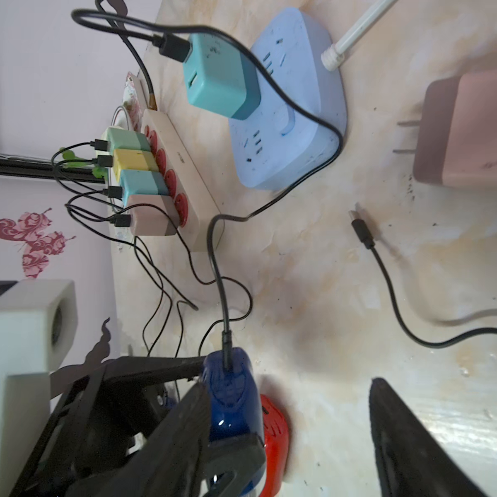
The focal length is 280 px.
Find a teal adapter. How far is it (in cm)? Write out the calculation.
Location: (220, 81)
Endpoints: (183, 66), (259, 86)
Apparent size = √((259 − 183)² + (86 − 66)²) = 79 px
Actual size ≈ 5.2 cm
Depth = focal length × actual size ÷ apparent size = 280 × 5.2 ÷ 79 = 18.4 cm
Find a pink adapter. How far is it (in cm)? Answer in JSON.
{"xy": [496, 124], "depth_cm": 10.6}
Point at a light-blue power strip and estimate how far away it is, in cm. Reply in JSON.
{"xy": [288, 112], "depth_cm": 18.0}
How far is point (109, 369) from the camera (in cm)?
17.5
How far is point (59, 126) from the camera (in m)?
0.685
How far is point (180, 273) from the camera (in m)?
0.405
